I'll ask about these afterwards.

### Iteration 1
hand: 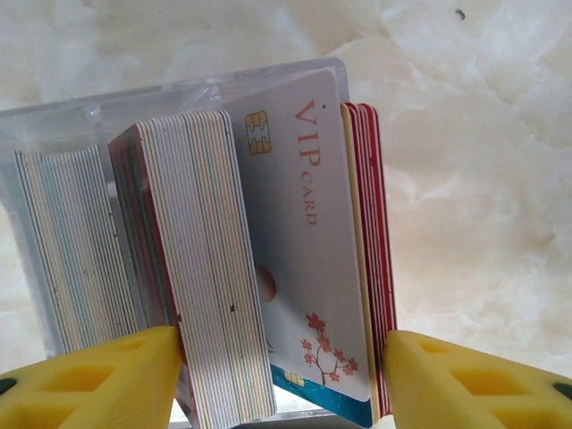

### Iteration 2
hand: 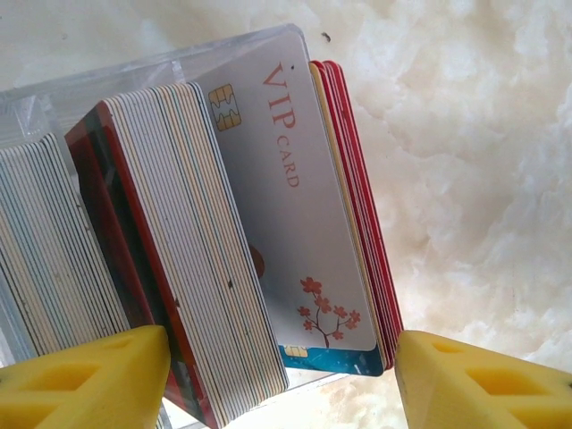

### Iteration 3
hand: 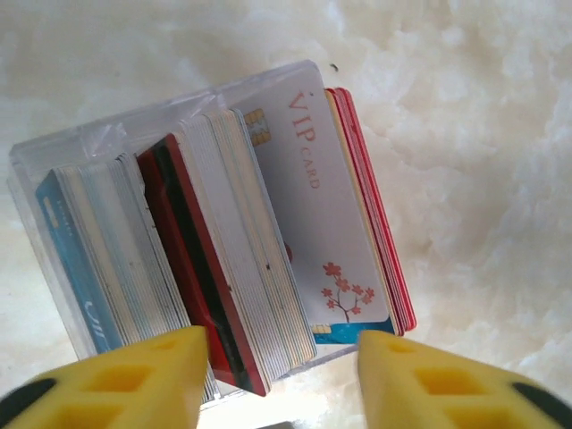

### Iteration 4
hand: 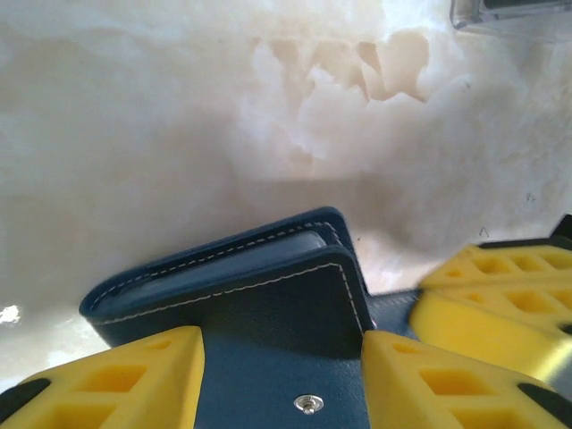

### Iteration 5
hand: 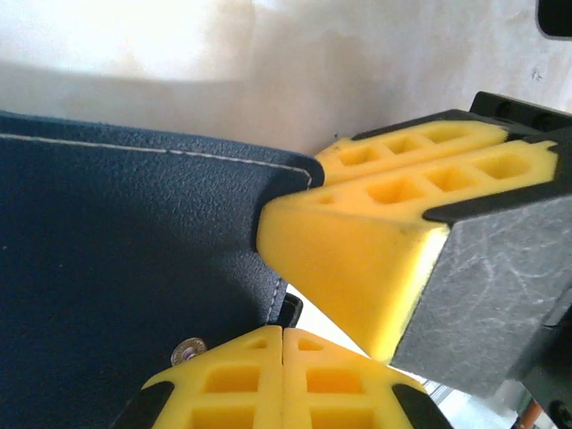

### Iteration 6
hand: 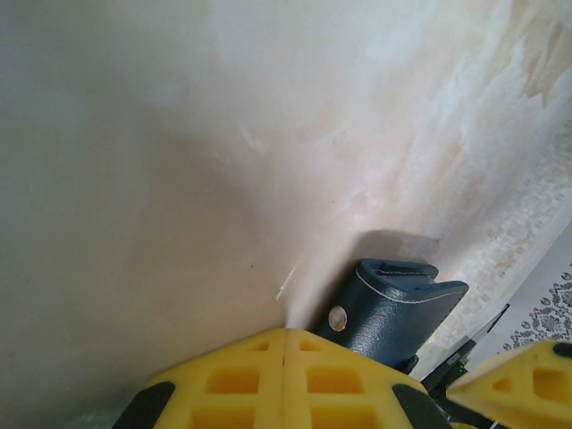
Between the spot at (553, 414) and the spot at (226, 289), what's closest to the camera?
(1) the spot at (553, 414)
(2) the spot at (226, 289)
2
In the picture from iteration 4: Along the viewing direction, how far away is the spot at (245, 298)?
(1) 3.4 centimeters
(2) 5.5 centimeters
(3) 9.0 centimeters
3
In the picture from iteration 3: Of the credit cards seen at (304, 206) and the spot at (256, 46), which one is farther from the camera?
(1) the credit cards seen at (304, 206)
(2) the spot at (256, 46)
2
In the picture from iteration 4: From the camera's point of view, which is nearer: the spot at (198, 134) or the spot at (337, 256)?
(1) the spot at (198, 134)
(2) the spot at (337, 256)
2
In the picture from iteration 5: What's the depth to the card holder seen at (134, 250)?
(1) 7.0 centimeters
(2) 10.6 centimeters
1
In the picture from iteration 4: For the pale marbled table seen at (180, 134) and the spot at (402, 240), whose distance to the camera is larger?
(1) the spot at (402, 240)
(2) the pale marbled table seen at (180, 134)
1
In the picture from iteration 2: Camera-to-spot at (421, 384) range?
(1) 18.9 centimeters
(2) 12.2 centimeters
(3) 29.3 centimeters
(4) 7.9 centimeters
4
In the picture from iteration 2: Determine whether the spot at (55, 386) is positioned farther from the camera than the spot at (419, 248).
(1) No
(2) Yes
1
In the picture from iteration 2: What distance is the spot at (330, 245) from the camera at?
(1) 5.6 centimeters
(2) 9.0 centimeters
2
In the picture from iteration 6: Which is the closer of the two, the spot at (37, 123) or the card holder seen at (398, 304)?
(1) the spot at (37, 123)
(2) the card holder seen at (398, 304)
1
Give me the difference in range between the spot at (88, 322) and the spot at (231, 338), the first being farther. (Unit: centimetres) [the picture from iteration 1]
3.1 centimeters
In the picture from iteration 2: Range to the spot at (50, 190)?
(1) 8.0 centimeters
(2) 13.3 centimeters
1
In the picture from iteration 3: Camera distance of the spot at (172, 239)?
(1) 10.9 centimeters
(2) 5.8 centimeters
1
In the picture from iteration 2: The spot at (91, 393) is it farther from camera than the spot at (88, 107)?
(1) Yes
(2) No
2
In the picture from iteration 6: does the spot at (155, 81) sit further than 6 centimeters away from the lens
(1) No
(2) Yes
1
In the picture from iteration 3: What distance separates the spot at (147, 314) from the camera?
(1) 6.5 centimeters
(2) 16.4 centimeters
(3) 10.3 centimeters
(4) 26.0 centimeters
3
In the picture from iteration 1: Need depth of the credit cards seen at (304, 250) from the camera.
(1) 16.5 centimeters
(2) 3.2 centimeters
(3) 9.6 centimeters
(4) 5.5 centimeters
3
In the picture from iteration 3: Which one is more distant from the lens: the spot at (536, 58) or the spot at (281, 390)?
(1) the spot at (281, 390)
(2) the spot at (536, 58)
2
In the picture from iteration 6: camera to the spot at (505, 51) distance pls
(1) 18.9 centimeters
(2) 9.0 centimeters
2
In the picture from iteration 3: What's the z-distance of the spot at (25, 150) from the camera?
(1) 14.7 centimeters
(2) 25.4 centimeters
1
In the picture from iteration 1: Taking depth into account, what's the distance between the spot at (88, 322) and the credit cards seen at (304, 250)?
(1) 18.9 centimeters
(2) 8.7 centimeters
2
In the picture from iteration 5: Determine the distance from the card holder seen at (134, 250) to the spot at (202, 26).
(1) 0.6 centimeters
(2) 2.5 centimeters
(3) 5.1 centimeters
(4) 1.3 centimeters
3
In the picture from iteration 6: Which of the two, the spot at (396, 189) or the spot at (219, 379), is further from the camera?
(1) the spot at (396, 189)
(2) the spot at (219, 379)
1
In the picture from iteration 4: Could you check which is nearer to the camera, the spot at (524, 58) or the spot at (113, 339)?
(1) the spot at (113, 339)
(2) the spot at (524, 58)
1
